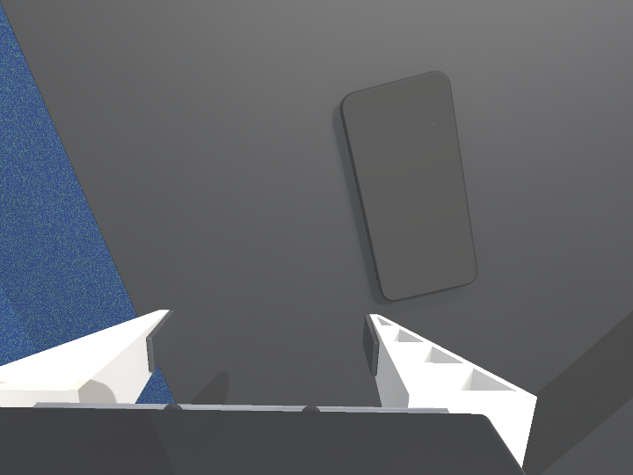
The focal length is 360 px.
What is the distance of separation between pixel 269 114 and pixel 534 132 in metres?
0.181

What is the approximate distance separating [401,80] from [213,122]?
128 mm

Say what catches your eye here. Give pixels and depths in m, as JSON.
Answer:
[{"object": "phone", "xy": [411, 185], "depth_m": 0.244}]

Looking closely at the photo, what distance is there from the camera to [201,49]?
0.761ft

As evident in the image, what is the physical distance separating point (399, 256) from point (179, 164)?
0.553 feet

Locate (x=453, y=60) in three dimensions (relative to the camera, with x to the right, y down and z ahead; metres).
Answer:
(0.090, -0.116, 0.233)

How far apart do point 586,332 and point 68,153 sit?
0.409 metres

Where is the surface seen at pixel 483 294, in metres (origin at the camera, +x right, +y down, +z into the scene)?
(0.128, 0.043, 0.272)

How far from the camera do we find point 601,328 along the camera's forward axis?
0.915 ft

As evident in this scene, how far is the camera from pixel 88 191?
0.254 m

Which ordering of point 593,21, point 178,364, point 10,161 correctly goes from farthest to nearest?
point 10,161
point 178,364
point 593,21

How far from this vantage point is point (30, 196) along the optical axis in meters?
1.028

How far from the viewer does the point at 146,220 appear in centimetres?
25.9

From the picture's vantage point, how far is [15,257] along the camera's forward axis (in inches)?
42.19

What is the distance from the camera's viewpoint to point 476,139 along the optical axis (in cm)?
24.5

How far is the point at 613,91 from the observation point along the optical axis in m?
0.238

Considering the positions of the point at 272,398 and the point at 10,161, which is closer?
the point at 272,398
